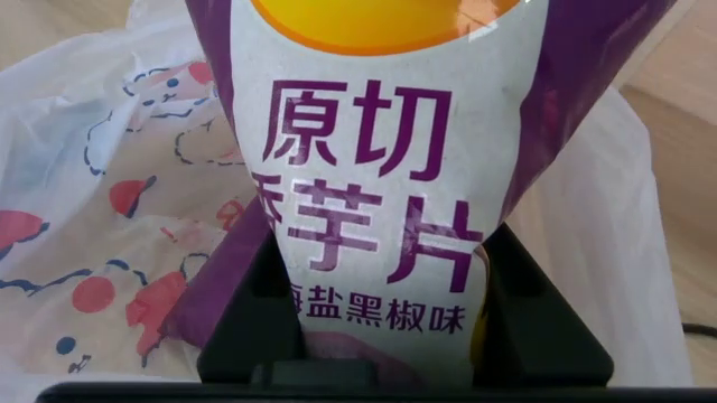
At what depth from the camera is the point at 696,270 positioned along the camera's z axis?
0.234 metres

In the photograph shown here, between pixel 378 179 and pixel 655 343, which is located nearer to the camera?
pixel 378 179

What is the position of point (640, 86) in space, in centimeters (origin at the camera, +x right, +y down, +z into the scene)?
(23.2, -9.4, 29.6)

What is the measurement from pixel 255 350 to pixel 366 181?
0.038 metres

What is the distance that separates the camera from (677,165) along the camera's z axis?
0.285 metres

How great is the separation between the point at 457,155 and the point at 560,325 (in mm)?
41

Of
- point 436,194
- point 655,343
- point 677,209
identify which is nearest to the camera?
point 436,194

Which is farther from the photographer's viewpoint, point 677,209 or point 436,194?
point 677,209

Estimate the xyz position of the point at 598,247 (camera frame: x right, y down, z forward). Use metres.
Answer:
(0.157, 0.030, 0.235)

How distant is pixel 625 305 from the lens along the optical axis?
0.215 meters

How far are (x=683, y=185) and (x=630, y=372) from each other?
0.166m

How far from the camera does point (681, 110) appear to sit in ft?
0.940

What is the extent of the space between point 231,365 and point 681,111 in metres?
0.371

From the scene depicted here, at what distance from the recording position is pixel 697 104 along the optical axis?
279 millimetres

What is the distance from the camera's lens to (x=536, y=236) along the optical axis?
9.26 inches

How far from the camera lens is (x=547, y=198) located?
0.831 ft

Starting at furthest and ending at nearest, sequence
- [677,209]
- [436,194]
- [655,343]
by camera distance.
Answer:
[677,209]
[655,343]
[436,194]

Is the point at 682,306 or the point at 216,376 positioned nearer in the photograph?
the point at 216,376

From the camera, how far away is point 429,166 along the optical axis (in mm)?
64

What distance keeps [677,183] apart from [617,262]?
103 mm

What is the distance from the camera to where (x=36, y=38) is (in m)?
0.298

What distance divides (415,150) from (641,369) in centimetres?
21.7

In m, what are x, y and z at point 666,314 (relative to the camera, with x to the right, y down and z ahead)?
(0.183, 0.066, 0.214)
